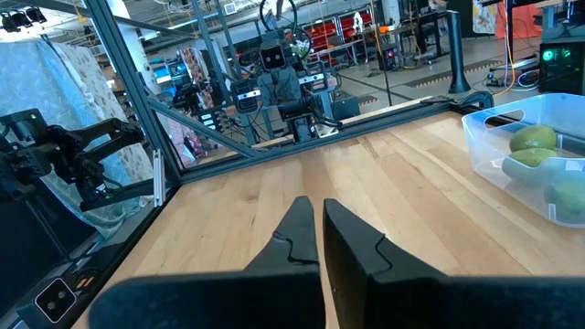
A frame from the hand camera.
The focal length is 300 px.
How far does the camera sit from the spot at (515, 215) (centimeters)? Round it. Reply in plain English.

Relative to the camera, the spot at (515, 215) sits at a depth of 34 cm.

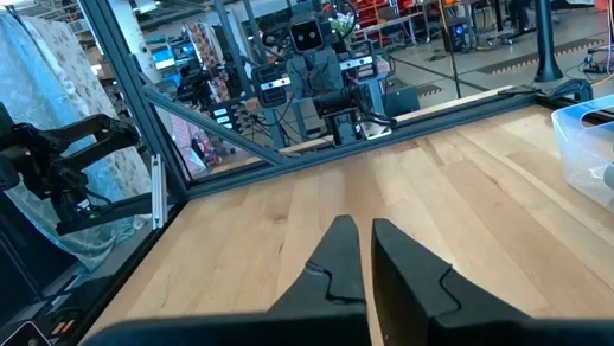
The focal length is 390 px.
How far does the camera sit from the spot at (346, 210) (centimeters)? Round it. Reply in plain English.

Relative to the camera, the spot at (346, 210) sits at a depth of 54 cm.

